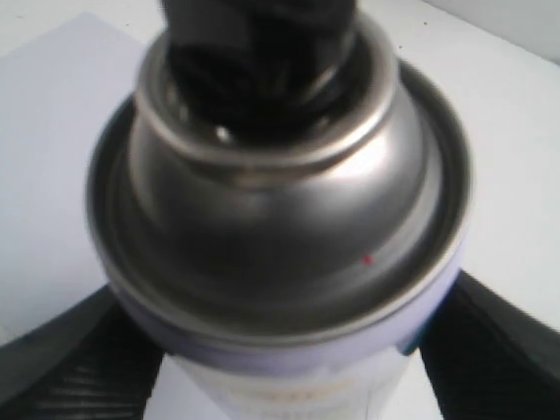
Which lies at the greater depth: the point at column 123, row 404 or the point at column 31, row 379?
point at column 123, row 404
Which one is closer to the lens, the point at column 12, row 263 or the point at column 544, row 14, in this image?
point at column 12, row 263
quick q: the point at column 515, row 173 farther from cam than the point at column 253, row 285? Write 1 for yes and 0 for no.
1
Could you check if the point at column 300, row 309 is closer to the camera than 10 centimetres? Write 1 for yes and 0 for no.
1
how far away is the point at column 123, row 404 from the point at column 300, row 309
(in centimeters) Number only.
5.0
